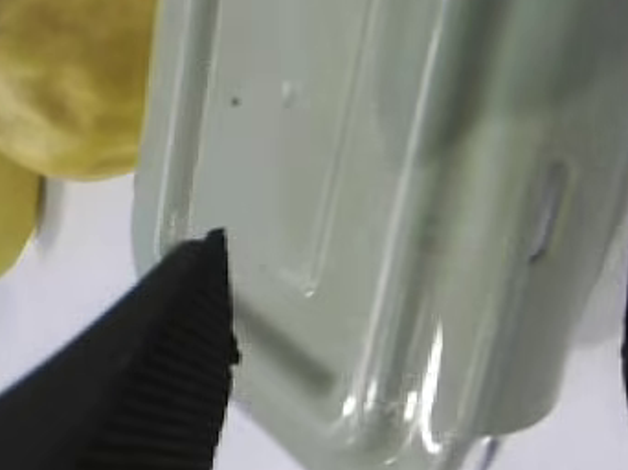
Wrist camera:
| Wrist camera up/down from the tool axis toward the lunch box @ 390,28 | up |
| L/R of the pear @ 26,63 w.r.t. gripper | left |
| lateral move to align with the lunch box @ 390,28 (cm; positive means right) | -0.5 |
| the pear @ 26,63 offset from the gripper tips along pointing direction (cm) | 12.1 |
